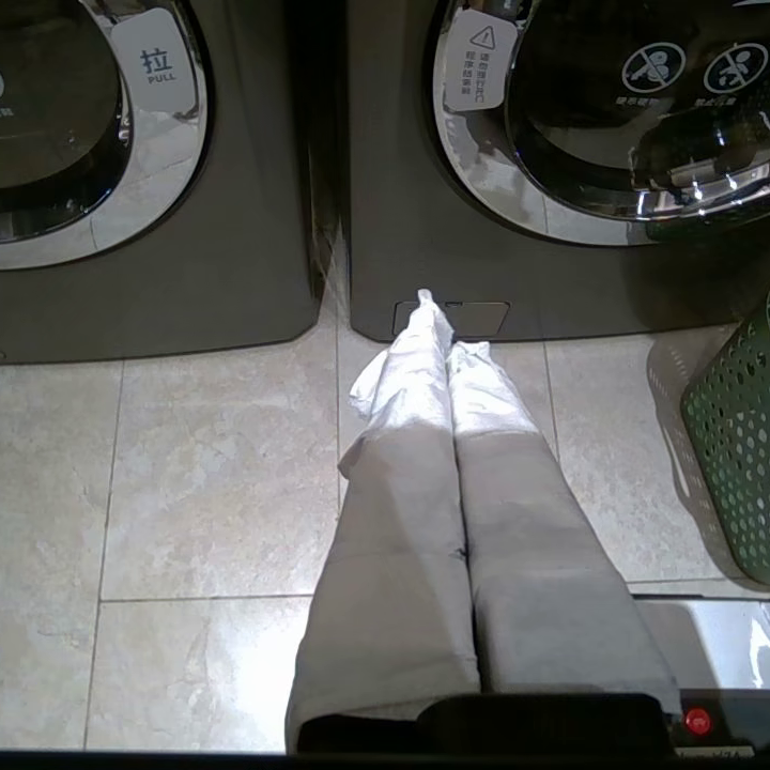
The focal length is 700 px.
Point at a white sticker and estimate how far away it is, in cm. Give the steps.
Location: (481, 35)
Opposite edges: (446, 57), (507, 70)
Size in pixels = sqrt((507 - 446)^2 + (70 - 57)^2) = 62 px
True size ≈ 5.4 cm
Depth = focal length * true size / size in pixels = 700 * 5.4 / 62 = 61.0 cm
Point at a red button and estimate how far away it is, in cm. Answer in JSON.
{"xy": [695, 720], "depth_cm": 71.2}
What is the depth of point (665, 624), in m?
0.75
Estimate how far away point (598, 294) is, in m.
1.01
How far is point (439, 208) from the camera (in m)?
0.79
